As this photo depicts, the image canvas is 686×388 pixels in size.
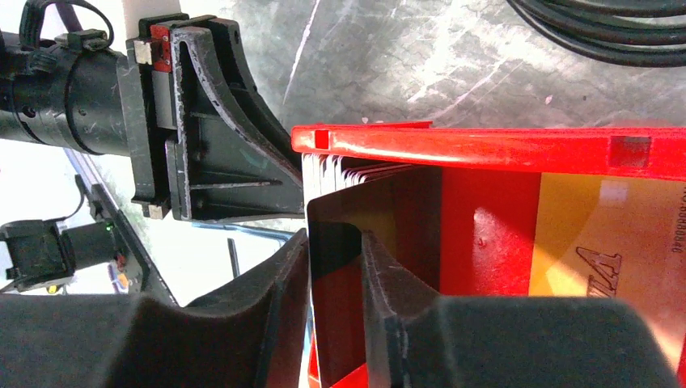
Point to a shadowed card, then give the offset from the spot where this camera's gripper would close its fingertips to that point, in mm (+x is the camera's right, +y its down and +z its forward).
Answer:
(404,218), offset (31, -7, 9)

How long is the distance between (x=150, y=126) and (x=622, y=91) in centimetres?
20.2

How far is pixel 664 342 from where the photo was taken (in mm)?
132

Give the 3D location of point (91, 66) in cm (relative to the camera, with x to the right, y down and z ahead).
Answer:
(-12.7, -6.2, 17.1)

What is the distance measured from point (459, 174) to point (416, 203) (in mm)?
28

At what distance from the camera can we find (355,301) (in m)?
0.146

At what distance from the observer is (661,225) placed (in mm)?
126

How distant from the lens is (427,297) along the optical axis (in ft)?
0.255

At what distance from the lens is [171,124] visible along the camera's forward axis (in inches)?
6.72

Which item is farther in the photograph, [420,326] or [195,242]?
[195,242]

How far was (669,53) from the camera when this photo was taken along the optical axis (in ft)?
0.393

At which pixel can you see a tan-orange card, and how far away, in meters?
[607,242], 0.137 meters

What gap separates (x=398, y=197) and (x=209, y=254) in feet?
0.927

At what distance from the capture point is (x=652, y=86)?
0.415ft

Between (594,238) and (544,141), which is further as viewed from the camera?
(594,238)

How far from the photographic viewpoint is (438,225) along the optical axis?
0.179 meters

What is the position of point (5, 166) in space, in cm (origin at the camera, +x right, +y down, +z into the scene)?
(-63.4, -4.8, 64.0)

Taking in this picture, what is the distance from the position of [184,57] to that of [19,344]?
0.492 feet

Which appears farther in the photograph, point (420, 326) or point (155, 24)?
point (155, 24)
